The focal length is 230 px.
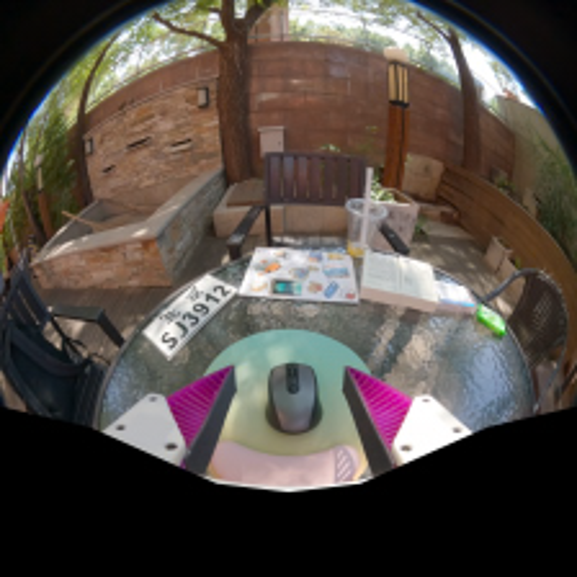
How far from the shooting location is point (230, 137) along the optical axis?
7.403ft

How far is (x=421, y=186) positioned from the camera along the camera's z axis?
9.020 feet

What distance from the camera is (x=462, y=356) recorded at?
278 millimetres

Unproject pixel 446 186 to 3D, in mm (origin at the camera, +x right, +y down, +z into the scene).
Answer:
(2409, -1539, 2523)

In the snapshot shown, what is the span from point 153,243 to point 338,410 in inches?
59.22

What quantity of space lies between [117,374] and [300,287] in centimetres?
35.9

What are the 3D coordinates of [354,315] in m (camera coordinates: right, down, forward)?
(0.107, 0.046, 0.359)

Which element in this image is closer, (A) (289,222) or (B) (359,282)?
(B) (359,282)

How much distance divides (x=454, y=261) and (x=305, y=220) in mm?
1573

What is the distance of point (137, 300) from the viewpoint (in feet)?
4.661

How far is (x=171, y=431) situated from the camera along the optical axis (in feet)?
0.222

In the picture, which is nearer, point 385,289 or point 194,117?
point 385,289

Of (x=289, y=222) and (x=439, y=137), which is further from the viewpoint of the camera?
(x=439, y=137)

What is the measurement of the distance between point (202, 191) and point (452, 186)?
335.8cm

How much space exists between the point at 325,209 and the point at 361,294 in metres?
1.795

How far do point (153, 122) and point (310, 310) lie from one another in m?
3.351

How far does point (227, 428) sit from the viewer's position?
0.219 meters

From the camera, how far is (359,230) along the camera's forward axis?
440 mm

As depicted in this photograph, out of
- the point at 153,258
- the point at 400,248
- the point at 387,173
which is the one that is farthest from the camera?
the point at 387,173

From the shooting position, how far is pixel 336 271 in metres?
0.441

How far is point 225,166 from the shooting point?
101.41 inches

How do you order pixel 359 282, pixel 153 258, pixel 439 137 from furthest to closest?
1. pixel 439 137
2. pixel 153 258
3. pixel 359 282

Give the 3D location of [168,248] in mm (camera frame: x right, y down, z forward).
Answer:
(-876, -286, 1464)
